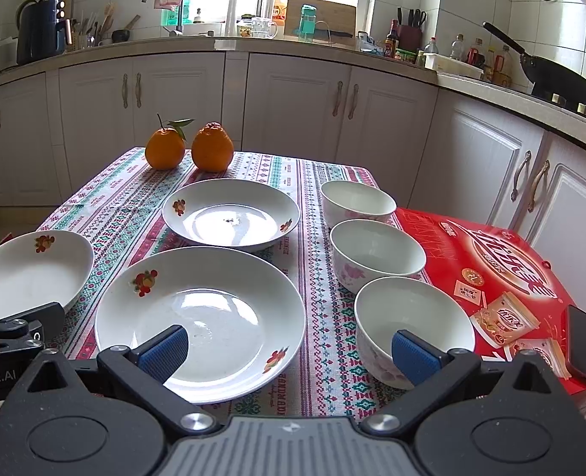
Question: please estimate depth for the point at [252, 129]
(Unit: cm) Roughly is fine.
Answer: That's 117 centimeters.

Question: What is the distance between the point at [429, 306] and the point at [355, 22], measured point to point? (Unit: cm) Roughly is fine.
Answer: 156 centimeters

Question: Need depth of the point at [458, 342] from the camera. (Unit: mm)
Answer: I'd estimate 237 millimeters.

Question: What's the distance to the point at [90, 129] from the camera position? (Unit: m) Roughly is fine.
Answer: 1.09 meters from the camera.

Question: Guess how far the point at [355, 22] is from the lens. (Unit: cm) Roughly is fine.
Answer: Close to 131 centimeters.

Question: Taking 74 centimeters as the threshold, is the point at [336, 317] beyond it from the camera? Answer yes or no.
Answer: No

